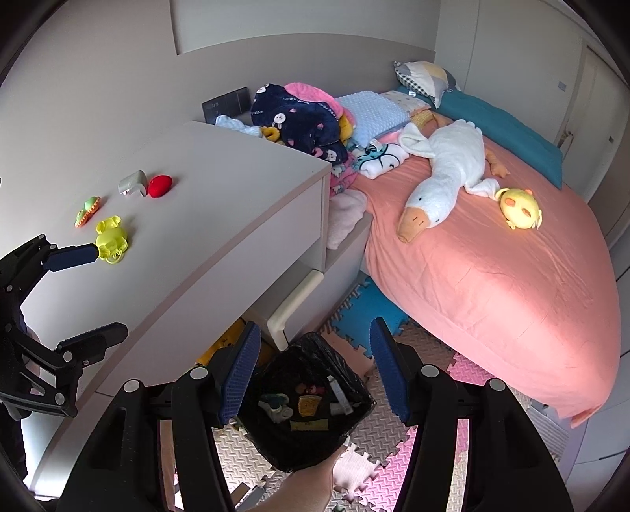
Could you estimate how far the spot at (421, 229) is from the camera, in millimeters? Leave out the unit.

660

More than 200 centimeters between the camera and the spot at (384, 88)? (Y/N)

N.

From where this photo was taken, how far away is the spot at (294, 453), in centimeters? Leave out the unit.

62.3

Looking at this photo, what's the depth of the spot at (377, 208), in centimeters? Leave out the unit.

74.4

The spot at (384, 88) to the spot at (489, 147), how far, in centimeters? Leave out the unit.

78.6

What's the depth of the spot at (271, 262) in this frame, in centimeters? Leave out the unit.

40.1

